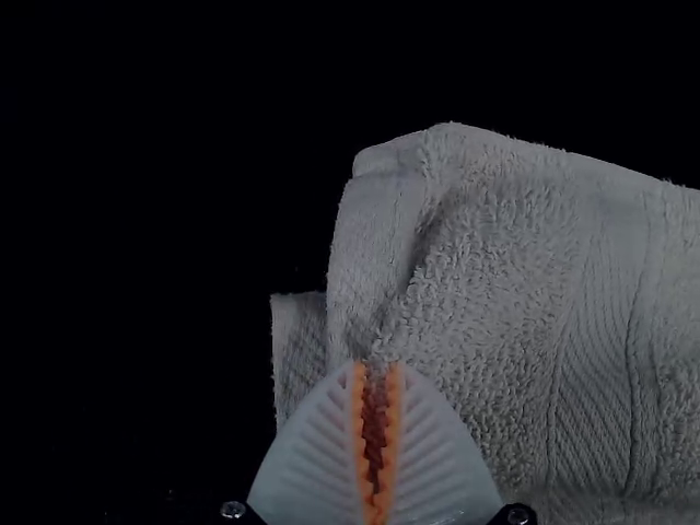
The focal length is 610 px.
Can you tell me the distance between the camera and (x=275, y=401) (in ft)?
0.509

